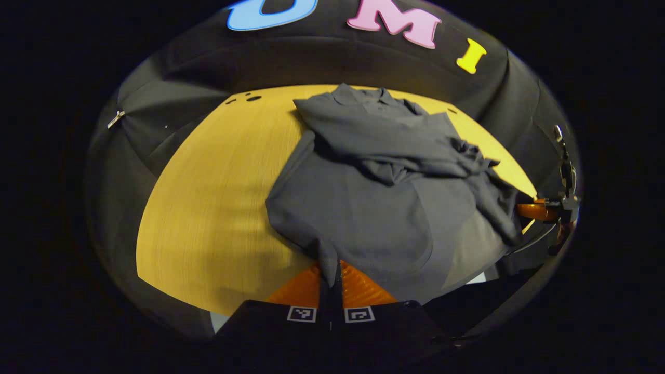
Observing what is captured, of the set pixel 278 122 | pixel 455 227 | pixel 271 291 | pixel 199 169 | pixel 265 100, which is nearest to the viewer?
pixel 271 291

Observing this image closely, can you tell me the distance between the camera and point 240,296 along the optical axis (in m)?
0.123

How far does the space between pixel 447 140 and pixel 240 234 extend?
0.414m

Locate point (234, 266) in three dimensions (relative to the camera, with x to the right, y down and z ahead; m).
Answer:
(-0.111, 0.098, 0.146)

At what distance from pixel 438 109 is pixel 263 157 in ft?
2.343

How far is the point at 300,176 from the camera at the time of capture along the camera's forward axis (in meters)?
0.231

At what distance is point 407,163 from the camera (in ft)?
0.747

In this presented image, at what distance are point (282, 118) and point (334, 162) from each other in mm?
212

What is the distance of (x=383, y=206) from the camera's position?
0.206 metres

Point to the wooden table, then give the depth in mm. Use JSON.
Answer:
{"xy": [208, 207], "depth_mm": 192}

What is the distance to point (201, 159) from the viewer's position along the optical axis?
0.837 ft

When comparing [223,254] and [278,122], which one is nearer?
[223,254]

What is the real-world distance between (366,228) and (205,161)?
1.029 ft

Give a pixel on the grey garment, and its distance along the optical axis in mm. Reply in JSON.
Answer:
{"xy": [363, 207], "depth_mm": 205}

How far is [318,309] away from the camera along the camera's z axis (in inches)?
2.66

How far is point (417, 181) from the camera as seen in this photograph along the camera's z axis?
235mm

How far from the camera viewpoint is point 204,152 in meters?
0.268

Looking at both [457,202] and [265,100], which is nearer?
[457,202]

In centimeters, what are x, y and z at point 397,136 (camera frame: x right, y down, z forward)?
(10.3, -9.6, 23.4)
